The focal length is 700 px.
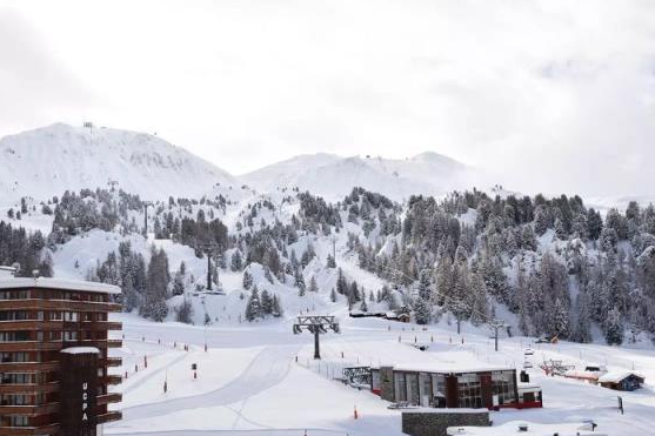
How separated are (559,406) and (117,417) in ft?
138

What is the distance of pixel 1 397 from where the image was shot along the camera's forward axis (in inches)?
1991

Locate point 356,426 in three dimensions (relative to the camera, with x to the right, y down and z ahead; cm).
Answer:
(256, 1816, 6182)

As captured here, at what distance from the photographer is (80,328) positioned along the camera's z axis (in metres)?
54.3

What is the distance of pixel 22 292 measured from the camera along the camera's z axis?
168 feet

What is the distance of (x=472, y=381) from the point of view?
6818cm

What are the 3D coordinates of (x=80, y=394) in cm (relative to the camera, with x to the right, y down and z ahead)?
(-1822, 1300, 5187)

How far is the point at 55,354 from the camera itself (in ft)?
169

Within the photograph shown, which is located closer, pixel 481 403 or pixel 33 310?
pixel 33 310

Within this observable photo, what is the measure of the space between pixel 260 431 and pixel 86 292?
61.2ft

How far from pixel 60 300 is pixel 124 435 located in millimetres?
13938

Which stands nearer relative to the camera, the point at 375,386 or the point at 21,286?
the point at 21,286

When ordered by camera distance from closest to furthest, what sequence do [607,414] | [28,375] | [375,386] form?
[28,375] < [607,414] < [375,386]

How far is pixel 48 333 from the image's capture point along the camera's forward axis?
51137mm

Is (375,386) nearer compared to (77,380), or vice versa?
(77,380)

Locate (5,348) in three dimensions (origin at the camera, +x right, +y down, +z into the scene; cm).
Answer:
(-2326, 942, 5064)

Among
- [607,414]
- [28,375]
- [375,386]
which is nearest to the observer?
[28,375]

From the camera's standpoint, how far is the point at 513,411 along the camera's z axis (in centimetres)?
6785

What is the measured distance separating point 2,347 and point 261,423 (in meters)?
23.2

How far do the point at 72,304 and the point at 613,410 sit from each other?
50099 millimetres

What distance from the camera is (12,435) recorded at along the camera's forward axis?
1956 inches

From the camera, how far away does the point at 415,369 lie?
70.7 metres

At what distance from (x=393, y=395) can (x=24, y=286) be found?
38.9 m
